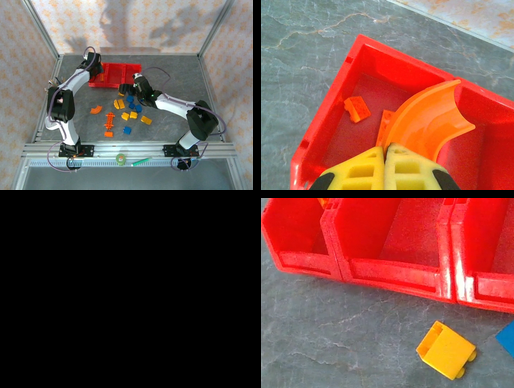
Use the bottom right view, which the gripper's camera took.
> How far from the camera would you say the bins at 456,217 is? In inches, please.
Estimated at 7.1 in.
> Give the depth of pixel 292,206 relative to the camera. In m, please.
It's roughly 0.345 m from the lens.
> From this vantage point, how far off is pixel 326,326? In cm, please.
I'd say 31.7 cm.
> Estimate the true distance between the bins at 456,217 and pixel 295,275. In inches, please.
I get 10.4 in.
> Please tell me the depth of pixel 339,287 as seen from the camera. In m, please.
Pixel 339,287 sits about 0.329 m away.
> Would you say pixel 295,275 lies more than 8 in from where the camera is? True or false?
True
